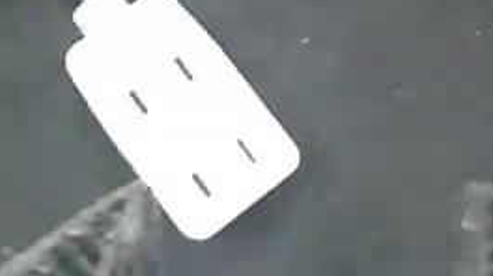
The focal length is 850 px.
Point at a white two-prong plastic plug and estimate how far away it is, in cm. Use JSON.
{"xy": [176, 107], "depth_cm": 18.6}
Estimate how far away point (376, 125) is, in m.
0.200
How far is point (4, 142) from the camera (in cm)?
18.7
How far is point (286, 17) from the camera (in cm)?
19.9
